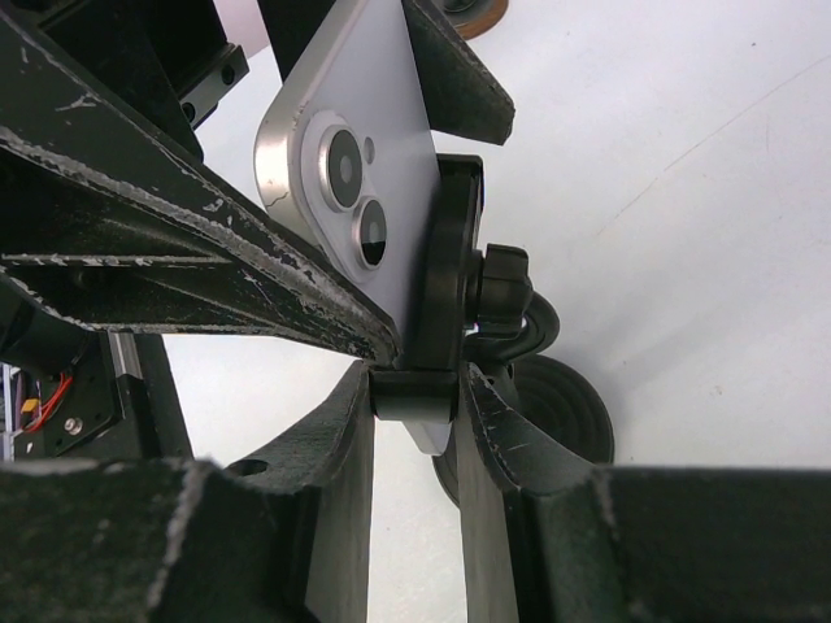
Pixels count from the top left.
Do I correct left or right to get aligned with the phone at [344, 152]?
Measured against the claw, the phone at [344, 152] lies left.
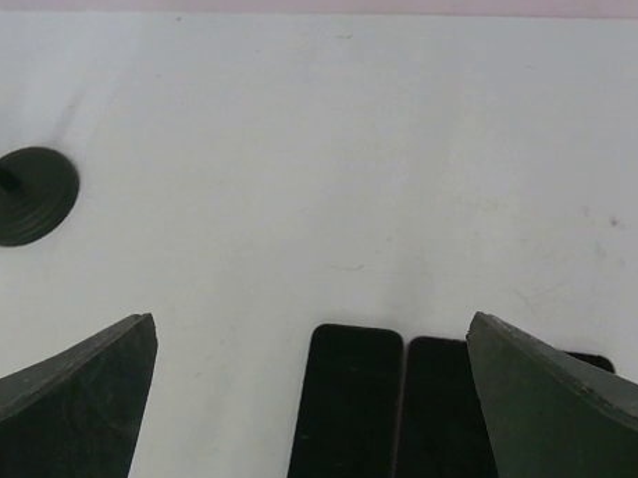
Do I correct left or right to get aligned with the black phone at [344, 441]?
Measured against the claw, the black phone at [344, 441] lies right.
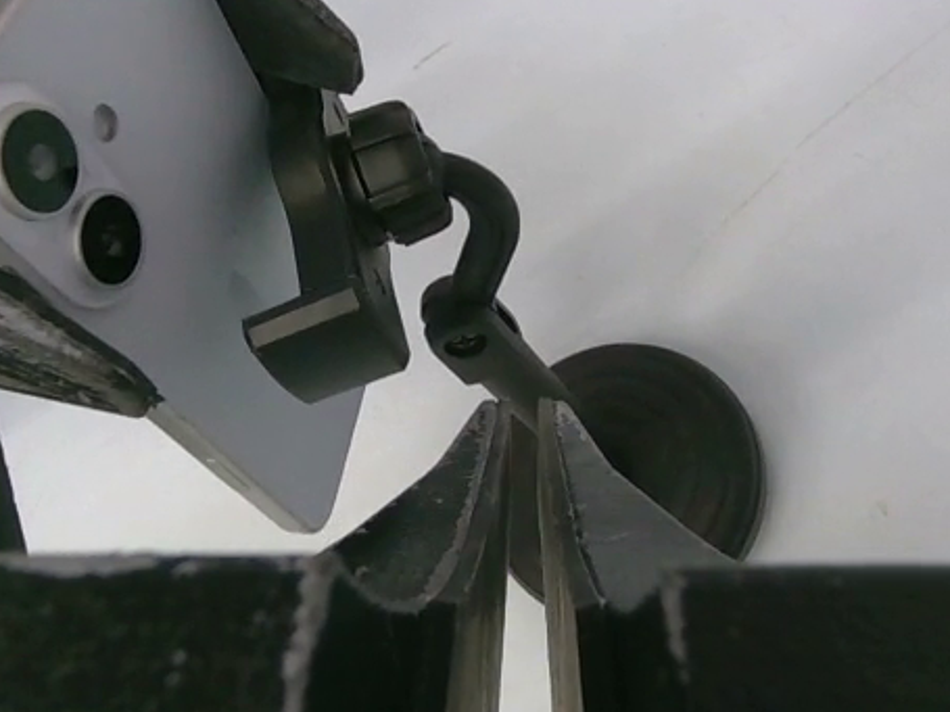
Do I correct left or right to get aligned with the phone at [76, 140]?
Measured against the claw, the phone at [76, 140] lies left.
